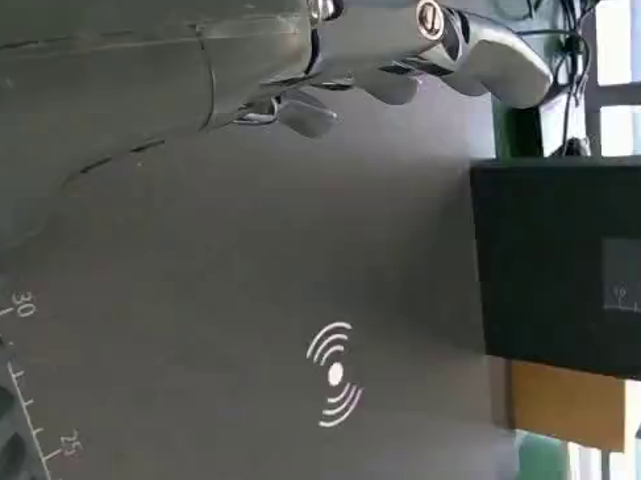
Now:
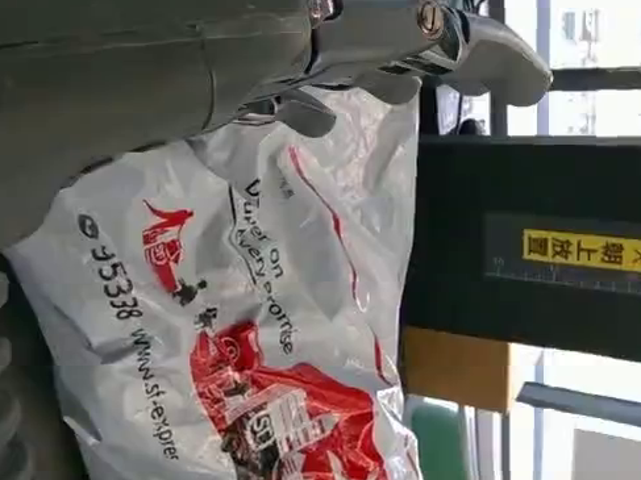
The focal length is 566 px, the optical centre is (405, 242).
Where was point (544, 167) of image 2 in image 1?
out of view
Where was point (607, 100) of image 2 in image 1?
out of view
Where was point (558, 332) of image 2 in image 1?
out of view
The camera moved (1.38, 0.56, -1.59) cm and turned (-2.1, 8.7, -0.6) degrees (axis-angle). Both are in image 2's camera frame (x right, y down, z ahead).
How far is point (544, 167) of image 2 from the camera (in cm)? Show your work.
Same point in image 1: out of view, so can't triangulate
Depth: about 32.6 cm
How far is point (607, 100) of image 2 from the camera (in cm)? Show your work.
Same point in image 1: out of view, so can't triangulate
Depth: about 229.9 cm
